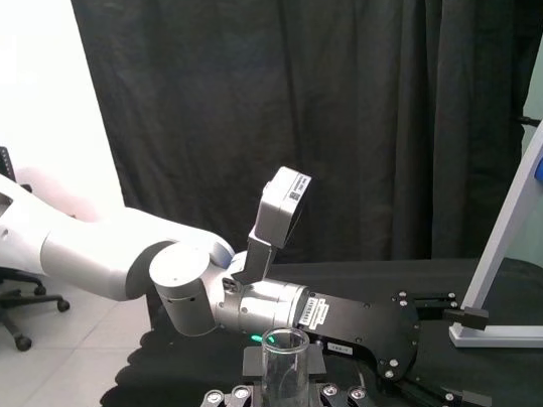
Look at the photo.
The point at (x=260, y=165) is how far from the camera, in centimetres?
123.0

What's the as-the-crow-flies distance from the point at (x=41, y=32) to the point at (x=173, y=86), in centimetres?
123.4

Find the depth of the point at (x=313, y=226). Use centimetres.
124.3

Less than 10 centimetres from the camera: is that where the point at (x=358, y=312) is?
no

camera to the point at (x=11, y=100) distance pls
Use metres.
2.119

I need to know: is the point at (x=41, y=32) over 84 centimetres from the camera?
yes

